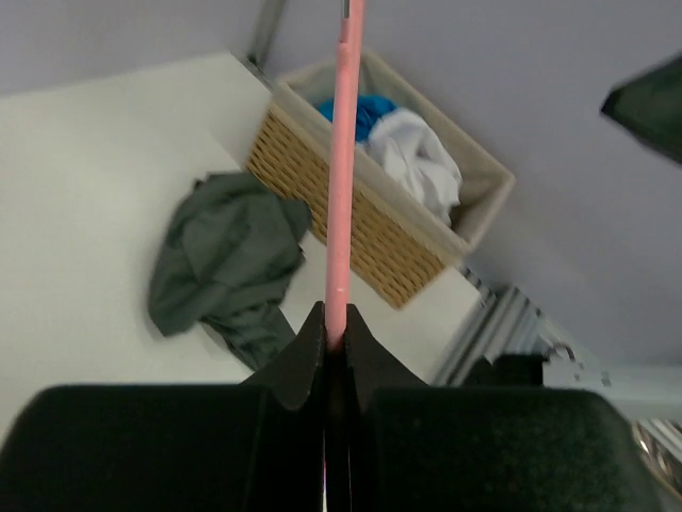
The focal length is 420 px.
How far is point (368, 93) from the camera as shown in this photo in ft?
2.469

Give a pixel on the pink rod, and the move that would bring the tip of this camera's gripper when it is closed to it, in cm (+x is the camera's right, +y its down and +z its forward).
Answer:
[342, 160], offset (0.2, -5.0, -2.2)

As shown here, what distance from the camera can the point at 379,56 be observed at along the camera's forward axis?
76.0 centimetres

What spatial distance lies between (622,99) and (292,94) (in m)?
0.440

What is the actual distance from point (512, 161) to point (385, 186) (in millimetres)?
301

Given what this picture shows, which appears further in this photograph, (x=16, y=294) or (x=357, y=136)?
(x=357, y=136)

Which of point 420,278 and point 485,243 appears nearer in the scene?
point 420,278

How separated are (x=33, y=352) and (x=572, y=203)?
78.5 centimetres

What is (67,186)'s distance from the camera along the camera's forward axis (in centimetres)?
54.3

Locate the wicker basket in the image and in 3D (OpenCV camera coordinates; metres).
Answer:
(374, 229), at (0.047, -0.044, 0.608)

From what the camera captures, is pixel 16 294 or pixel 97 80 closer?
pixel 16 294

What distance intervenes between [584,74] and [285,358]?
27.25 inches

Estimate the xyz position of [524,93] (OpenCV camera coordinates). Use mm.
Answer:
(291, -265, 657)

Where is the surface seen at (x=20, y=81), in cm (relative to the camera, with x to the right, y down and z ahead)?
(-44.9, -24.8, 57.3)

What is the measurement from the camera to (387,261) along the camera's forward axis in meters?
0.627

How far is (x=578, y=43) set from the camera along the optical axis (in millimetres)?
587

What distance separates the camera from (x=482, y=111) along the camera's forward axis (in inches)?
27.82

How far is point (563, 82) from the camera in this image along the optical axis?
62.0 cm

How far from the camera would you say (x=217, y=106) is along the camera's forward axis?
29.38 inches
